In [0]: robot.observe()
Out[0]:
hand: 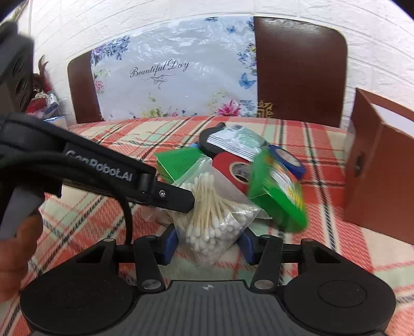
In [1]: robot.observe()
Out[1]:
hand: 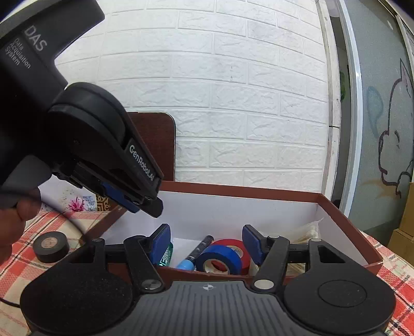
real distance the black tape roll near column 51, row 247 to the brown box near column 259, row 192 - 0.351m.
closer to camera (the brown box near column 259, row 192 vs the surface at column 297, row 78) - The brown box near column 259, row 192.
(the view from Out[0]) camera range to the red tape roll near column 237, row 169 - 0.199m.
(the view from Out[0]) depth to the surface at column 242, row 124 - 0.361m.
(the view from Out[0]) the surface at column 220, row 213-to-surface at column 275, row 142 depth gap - 0.177m.
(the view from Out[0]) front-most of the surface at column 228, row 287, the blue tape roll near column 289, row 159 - The surface at column 228, row 287.
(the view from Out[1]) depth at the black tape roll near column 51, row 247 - 0.223m.
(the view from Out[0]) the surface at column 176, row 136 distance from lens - 0.338m.
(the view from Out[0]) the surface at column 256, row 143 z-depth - 0.223m.
